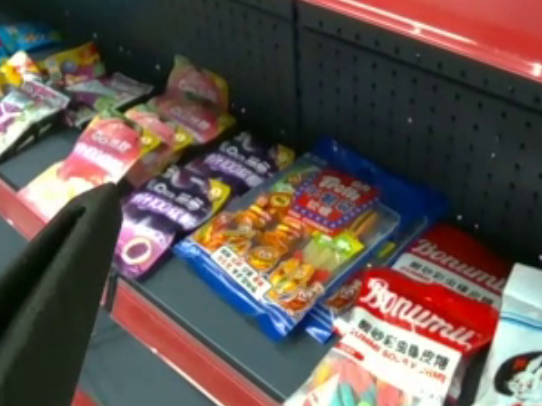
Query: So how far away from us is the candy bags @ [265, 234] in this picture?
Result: 61.4 centimetres
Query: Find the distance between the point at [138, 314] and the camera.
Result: 61.2 centimetres
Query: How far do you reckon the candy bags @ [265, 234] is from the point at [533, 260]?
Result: 27.9 centimetres
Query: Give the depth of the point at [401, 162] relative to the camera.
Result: 66.8 centimetres
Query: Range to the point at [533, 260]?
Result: 60.6 centimetres
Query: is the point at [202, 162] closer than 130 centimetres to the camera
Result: Yes
